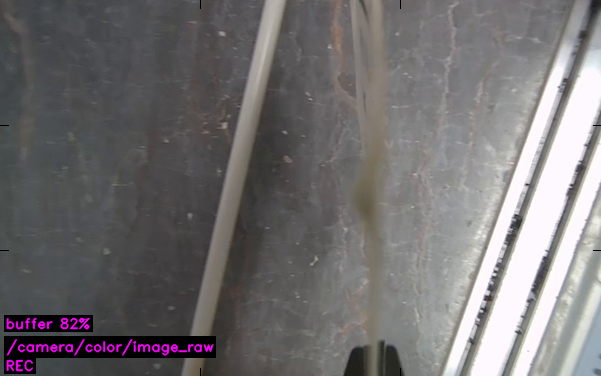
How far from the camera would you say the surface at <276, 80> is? 25.3 cm
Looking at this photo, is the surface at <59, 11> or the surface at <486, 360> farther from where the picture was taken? the surface at <59, 11>
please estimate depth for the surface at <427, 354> 23.4 cm
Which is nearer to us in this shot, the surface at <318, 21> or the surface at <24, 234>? the surface at <318, 21>
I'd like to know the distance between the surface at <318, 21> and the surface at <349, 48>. 3.0 cm
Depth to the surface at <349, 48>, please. 23.7 cm
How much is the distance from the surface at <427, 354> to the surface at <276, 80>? 22.2 cm
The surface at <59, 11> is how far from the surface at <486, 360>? 41.1 cm
